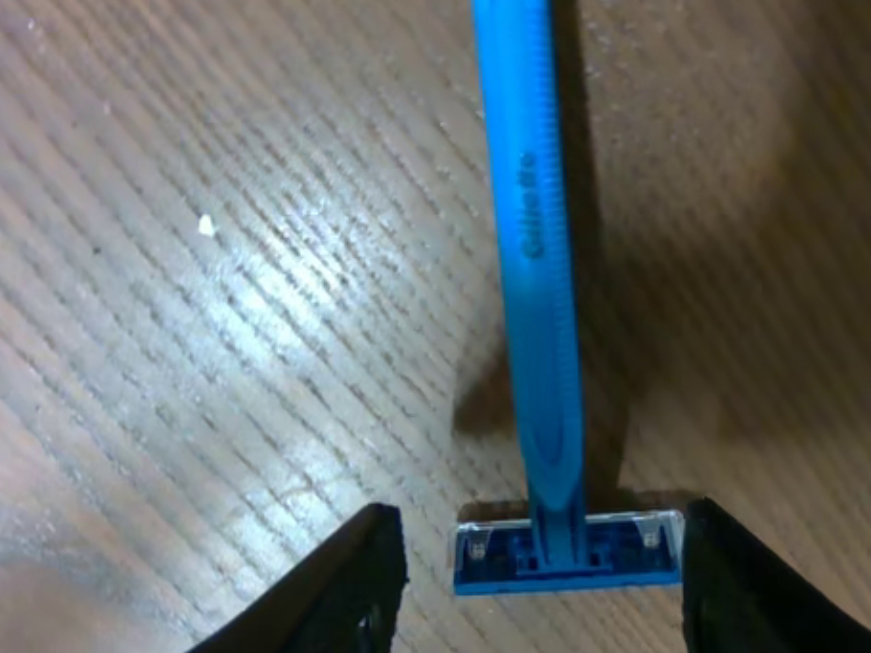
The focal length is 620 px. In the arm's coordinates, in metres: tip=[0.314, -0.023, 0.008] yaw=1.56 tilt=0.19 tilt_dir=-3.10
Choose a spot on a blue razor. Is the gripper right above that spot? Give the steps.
Blue razor: at (531, 219)
Where the gripper would land: (521, 516)
Error right in the picture ≈ 0.000 m
Error up in the picture ≈ 0.047 m
Picture right, in the arm's axes = (cos(yaw), sin(yaw)) = (cos(1.56), sin(1.56)) = (0.011, 1.000)
Picture up, in the arm's axes = (-sin(yaw), cos(yaw)) = (-1.000, 0.011)
Move = error right × picture right + error up × picture up = 0.000 × (0.011, 1.000) + 0.047 × (-1.000, 0.011) = (-0.047, 0.001) m
Target = tip + move = (0.314, -0.023) + (-0.047, 0.001) = (0.267, -0.022) m
Distance to move = √((-0.047)² + 0.001²) = 0.047 m
Lined up (within 0.02 m)? 0.047 ≥ 0.02, so no
